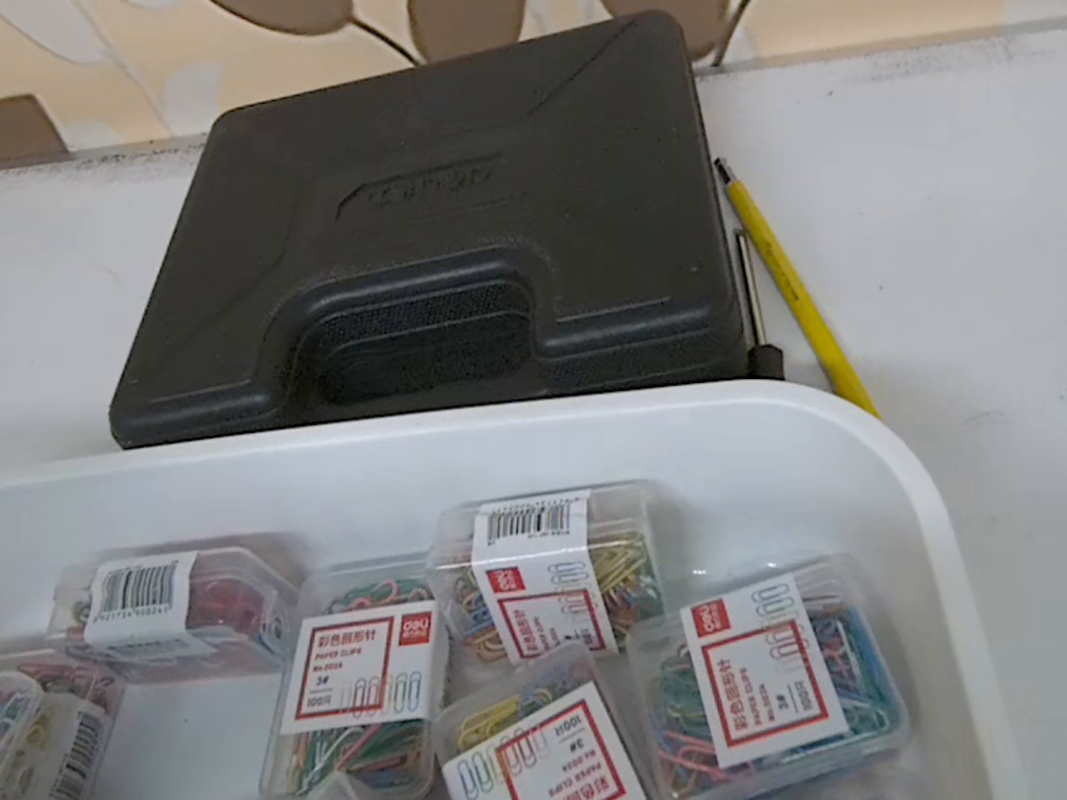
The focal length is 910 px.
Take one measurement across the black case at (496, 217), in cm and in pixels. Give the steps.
True size ≈ 23.1 cm
Endpoints: (164, 256), (716, 192)
Size in pixels = sqrt((716 - 164)^2 + (256 - 192)^2) = 556 px
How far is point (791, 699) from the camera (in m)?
0.246
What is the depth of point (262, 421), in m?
0.324
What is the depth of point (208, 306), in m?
0.355
